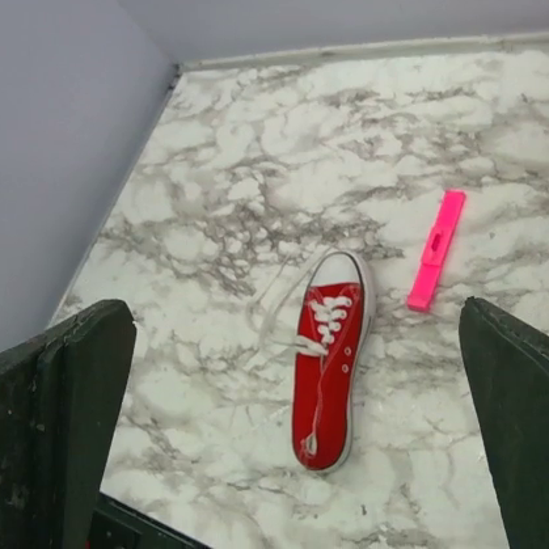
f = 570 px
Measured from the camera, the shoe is 26in away.
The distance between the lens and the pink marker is 27in.
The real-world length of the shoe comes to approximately 10in.
